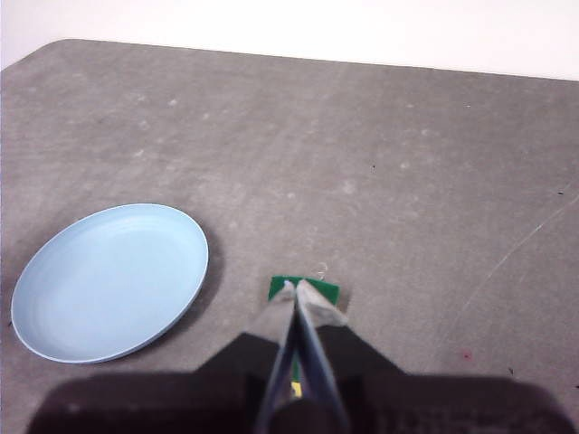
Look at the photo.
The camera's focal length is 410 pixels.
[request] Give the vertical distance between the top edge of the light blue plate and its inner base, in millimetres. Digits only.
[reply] 19
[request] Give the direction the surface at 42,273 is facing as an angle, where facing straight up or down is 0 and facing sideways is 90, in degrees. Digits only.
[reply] 28
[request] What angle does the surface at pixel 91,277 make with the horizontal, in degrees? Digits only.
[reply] 2
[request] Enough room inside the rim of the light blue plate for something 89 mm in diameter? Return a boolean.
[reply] true
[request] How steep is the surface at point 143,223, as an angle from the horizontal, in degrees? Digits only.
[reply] 28
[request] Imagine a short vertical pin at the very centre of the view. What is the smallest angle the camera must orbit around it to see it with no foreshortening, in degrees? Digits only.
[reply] 46
